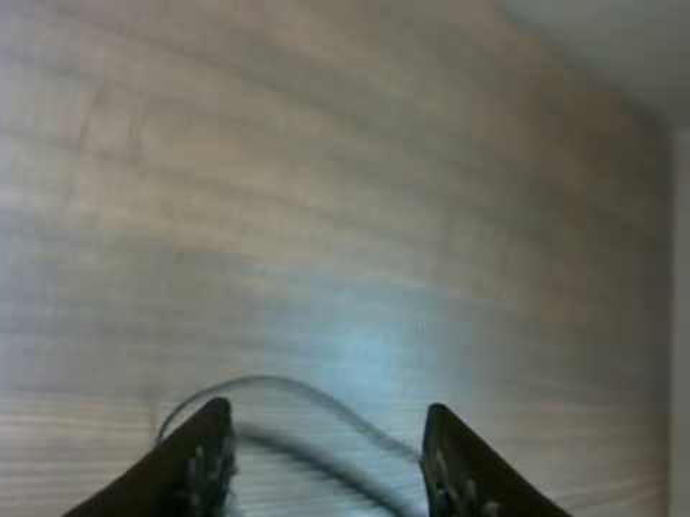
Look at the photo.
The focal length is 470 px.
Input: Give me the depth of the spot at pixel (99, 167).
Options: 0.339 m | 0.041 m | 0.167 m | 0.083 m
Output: 0.339 m
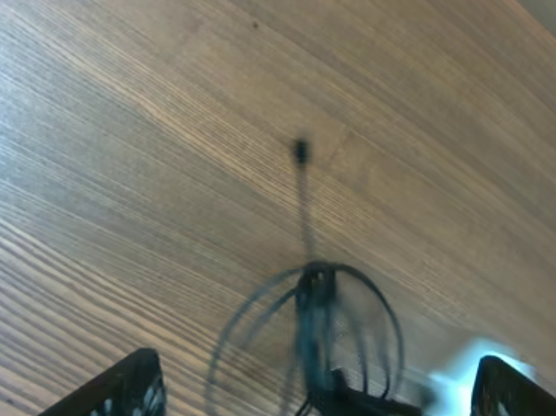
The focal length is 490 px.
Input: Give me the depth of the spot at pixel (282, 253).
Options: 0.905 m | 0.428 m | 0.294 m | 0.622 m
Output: 0.428 m
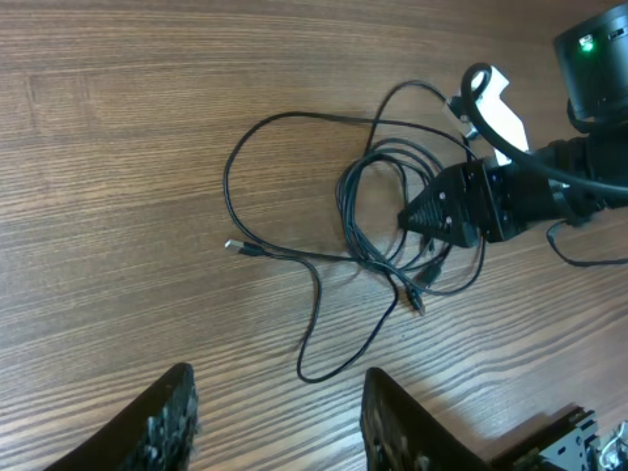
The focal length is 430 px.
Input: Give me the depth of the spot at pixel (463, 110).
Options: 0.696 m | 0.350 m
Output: 0.350 m
